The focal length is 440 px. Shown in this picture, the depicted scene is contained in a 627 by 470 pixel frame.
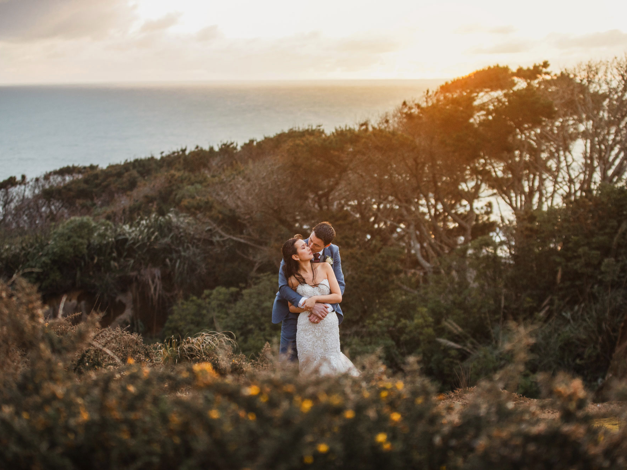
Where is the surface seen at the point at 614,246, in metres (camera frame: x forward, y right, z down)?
(7.75, 5.40, 0.20)

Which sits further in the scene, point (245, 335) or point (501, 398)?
point (245, 335)

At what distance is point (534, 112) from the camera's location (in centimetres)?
1132

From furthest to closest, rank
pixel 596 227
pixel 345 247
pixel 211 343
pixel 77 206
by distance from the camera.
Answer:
pixel 77 206 → pixel 345 247 → pixel 596 227 → pixel 211 343

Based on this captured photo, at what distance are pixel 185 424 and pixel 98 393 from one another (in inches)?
18.2

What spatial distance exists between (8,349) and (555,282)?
8.62 m

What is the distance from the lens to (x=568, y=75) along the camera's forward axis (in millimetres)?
13218

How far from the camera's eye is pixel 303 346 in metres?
4.20

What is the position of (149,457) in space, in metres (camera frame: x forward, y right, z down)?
(1.71, -0.64, 0.87)

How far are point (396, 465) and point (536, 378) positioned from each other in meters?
5.64

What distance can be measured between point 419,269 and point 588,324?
272 inches

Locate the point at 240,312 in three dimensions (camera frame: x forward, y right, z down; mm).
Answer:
(9298, -1538, 1638)

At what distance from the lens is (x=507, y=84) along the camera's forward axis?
14209mm

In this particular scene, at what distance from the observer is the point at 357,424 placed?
1774 mm

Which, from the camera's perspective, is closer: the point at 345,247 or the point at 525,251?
the point at 525,251

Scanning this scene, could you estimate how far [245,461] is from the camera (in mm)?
1601

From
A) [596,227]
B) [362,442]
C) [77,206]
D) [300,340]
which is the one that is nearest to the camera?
[362,442]

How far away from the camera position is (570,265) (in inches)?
309

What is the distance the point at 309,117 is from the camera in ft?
239

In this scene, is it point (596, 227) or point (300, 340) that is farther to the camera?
point (596, 227)

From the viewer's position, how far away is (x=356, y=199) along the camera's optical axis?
12.7 meters

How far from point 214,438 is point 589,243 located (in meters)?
8.39

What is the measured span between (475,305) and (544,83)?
9316 millimetres
